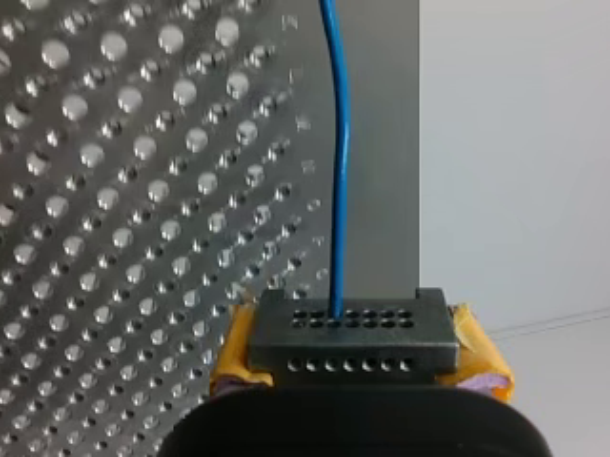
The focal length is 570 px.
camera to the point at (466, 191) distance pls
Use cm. About 97.4 cm from the camera.
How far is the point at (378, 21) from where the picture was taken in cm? About 21.6 cm from the camera.
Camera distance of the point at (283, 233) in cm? Around 26.1 cm.
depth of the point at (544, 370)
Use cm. The camera is 115.2 cm from the point at (544, 370).
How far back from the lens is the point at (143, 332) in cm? I'd estimate 28.0 cm.
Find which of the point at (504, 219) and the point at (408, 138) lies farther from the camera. It would be the point at (504, 219).
